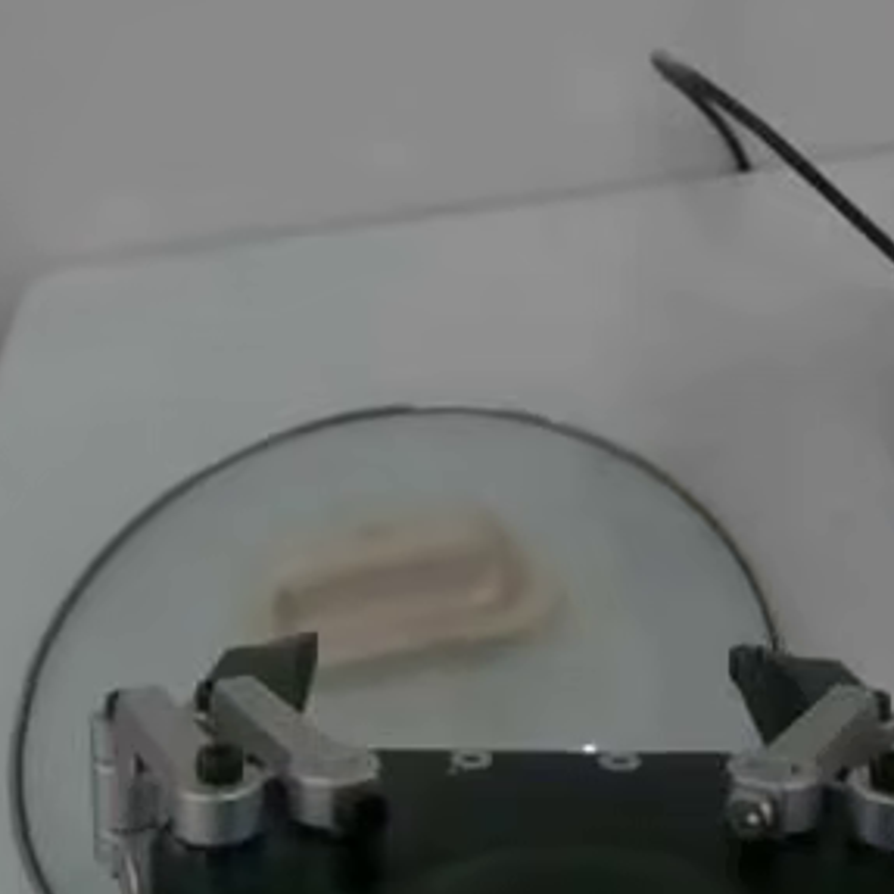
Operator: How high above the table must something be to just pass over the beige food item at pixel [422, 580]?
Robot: 53 millimeters.
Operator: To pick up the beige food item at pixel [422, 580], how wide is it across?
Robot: 45 millimeters.
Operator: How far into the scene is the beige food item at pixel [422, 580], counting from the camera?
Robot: 351 millimeters.
